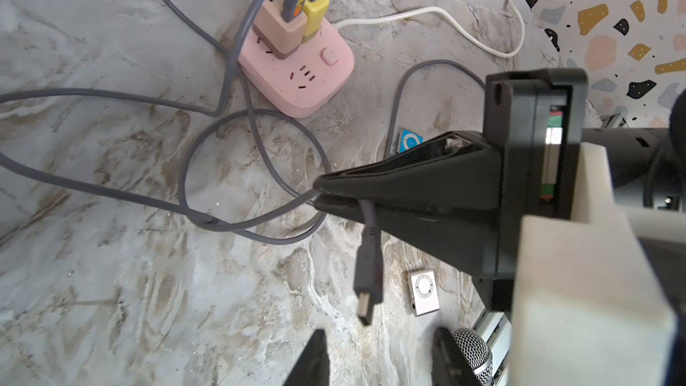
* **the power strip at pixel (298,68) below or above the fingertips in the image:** above
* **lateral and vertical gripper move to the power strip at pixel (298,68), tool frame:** 3.1 in left, then 1.1 in up
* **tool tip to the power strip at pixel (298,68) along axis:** 10.0 in
